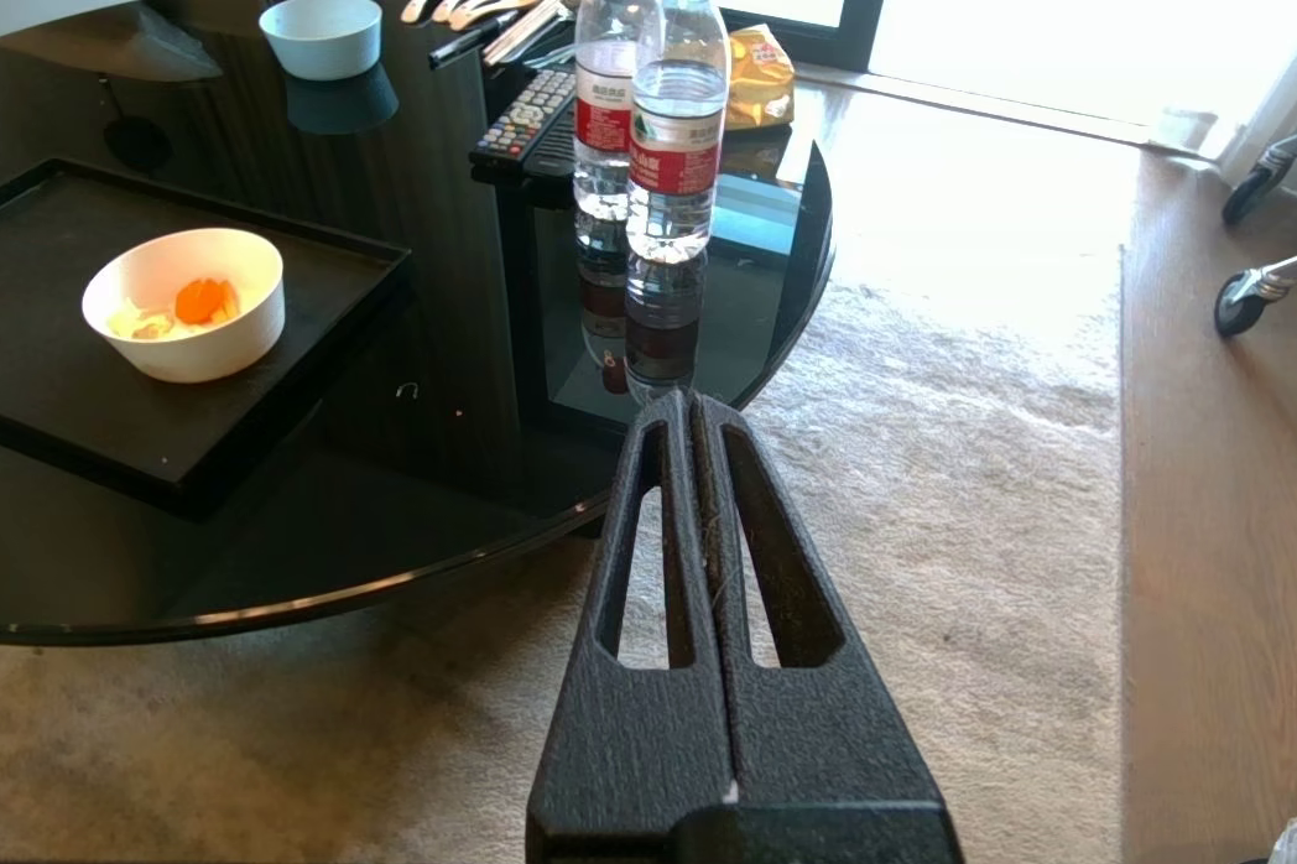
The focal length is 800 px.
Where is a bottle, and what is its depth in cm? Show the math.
Position in the image: (681, 76)
Edges: (631, 128), (722, 133)
Apparent span = √((722 − 631)² + (133 − 128)²) = 91 px
True span ≈ 6.1 cm
Depth = focal length × true span ÷ apparent span = 800 × 6.1 ÷ 91 = 53.6 cm
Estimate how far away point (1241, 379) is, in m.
1.199
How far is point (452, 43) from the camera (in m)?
0.872
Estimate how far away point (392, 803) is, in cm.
76.0
